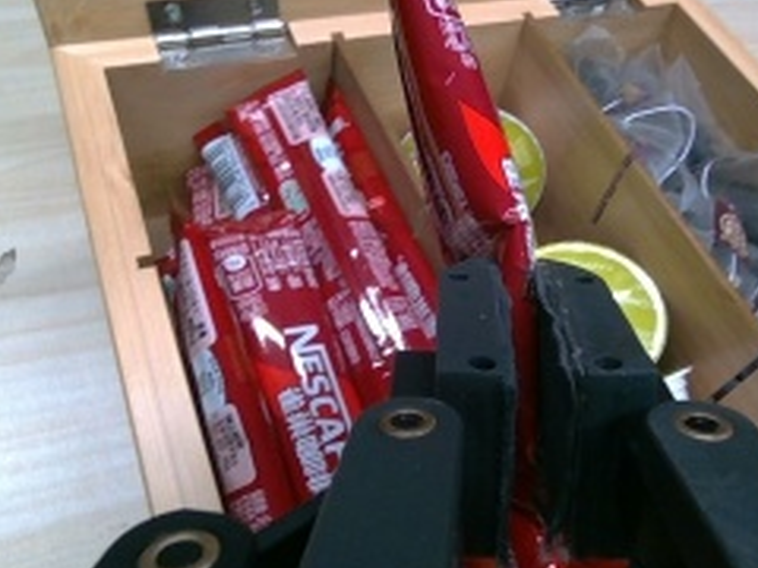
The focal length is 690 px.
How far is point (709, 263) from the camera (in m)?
0.190
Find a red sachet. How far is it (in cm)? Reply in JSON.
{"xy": [260, 250], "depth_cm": 17.0}
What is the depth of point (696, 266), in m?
0.194
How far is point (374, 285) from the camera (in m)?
0.172
